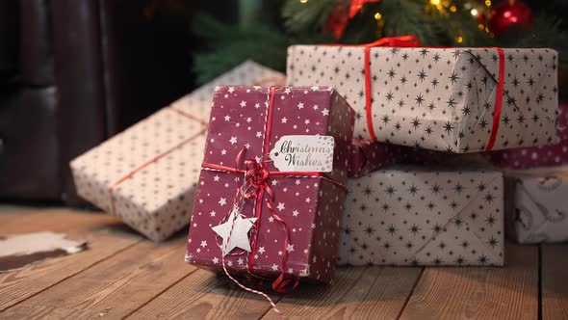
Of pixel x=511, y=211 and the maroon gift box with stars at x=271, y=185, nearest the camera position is the maroon gift box with stars at x=271, y=185.
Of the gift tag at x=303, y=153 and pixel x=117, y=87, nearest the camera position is the gift tag at x=303, y=153.
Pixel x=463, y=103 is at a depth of 117 cm.
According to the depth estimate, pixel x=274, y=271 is 114 cm from the camera.
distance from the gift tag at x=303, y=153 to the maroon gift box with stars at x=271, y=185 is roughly 5 cm
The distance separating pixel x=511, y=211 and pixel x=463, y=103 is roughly 26 cm.
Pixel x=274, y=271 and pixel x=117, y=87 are 53 cm apart.
